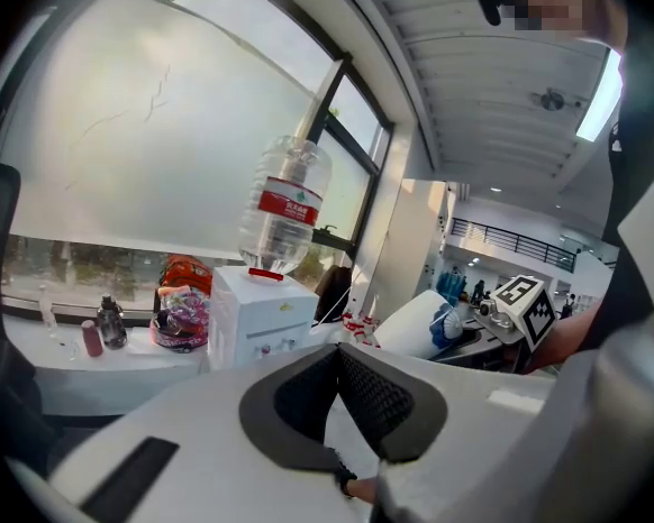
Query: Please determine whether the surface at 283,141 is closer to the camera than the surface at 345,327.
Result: Yes
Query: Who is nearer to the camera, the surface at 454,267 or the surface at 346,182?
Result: The surface at 346,182 is in front.
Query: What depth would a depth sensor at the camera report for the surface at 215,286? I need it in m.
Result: It's roughly 0.55 metres from the lens.
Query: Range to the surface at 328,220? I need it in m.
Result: About 1.41 metres from the camera.
